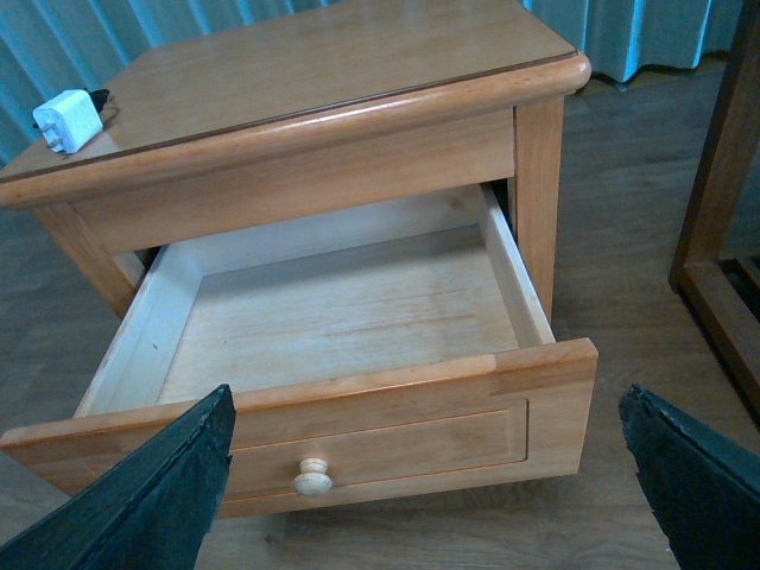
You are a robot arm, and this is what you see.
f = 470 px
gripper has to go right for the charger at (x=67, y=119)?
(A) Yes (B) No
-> (B)
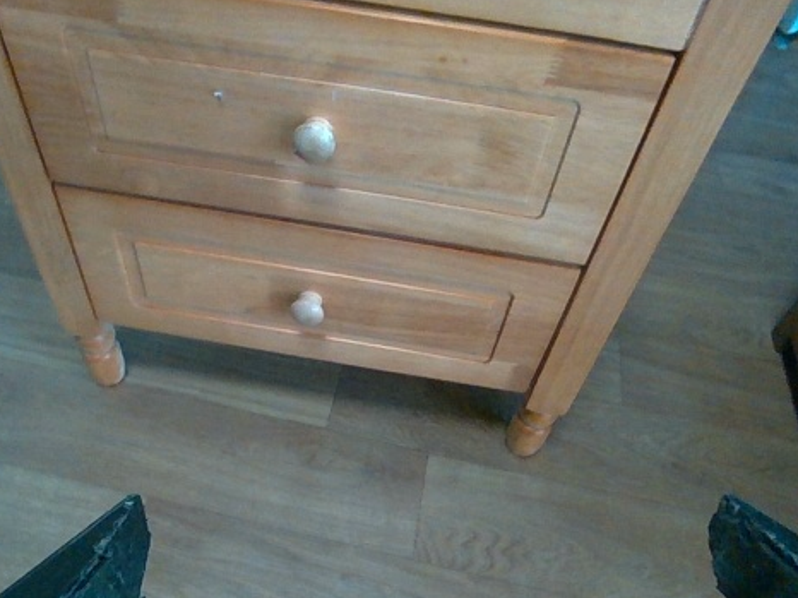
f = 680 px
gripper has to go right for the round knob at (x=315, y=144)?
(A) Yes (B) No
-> (B)
